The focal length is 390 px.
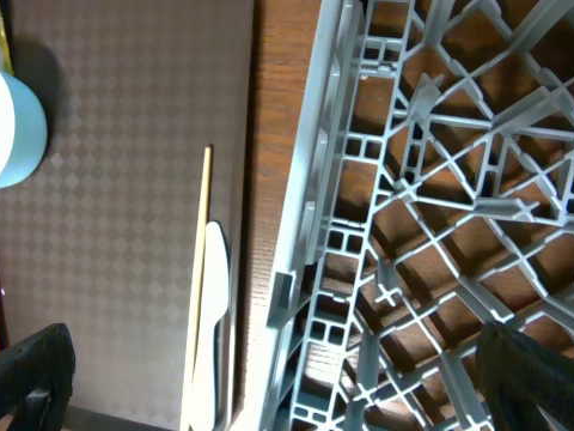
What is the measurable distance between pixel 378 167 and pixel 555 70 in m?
0.127

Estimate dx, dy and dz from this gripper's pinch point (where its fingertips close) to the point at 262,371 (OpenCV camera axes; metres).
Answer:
(-0.011, 0.048, 0.109)

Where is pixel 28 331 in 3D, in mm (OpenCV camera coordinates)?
(-245, 109, 359)

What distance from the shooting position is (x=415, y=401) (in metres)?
0.274

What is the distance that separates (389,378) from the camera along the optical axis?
263 mm

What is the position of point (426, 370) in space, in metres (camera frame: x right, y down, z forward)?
(0.095, 0.106, 0.268)

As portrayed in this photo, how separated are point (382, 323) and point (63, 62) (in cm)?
35.1

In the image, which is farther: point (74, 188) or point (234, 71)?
point (74, 188)

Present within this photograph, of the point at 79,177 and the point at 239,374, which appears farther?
the point at 79,177

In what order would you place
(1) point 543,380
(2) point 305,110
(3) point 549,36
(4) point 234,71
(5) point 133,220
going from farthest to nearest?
(5) point 133,220 → (4) point 234,71 → (3) point 549,36 → (2) point 305,110 → (1) point 543,380

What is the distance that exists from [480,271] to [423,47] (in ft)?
0.514

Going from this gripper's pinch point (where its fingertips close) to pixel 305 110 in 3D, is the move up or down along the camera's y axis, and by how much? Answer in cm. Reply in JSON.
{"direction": "up", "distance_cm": 8.7}

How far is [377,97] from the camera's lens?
278mm

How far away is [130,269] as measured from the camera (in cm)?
33.1

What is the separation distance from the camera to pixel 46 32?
13.57 inches

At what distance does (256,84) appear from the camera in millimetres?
302

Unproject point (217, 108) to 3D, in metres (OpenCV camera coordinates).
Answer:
(-0.056, -0.085, 0.308)

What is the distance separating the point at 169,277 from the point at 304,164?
7.18 inches

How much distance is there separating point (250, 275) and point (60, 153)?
0.208m

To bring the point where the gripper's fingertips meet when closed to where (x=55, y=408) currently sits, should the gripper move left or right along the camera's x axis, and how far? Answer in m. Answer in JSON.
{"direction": "left", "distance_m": 0.046}

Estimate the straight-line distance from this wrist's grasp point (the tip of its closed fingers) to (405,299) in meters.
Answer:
0.185

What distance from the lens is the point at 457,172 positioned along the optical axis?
0.251 metres

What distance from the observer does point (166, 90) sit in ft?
1.042

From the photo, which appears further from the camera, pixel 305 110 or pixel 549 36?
pixel 549 36

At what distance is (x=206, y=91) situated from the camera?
1.015 ft

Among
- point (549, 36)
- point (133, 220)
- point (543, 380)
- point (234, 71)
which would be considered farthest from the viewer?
point (133, 220)

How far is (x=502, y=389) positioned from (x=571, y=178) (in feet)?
0.716
